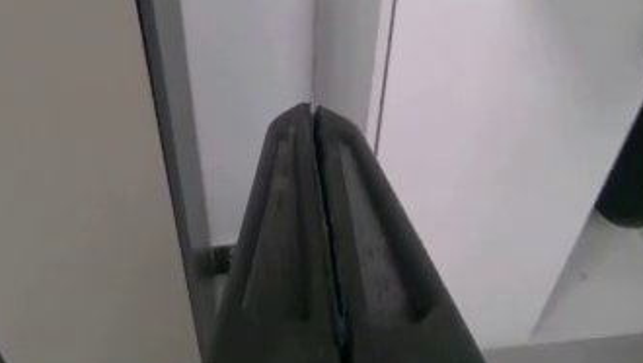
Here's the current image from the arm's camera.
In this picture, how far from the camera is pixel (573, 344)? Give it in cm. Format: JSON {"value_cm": 110.1}
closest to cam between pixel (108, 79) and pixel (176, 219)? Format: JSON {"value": "pixel (108, 79)"}
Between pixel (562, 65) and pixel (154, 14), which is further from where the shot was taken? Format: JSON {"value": "pixel (562, 65)"}
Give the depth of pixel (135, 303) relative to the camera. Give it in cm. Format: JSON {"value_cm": 73.8}
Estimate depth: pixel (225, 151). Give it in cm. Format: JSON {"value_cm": 99.3}
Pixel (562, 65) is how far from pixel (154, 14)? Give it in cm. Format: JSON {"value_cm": 35.1}
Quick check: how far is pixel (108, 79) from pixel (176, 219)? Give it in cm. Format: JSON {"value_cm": 18.2}
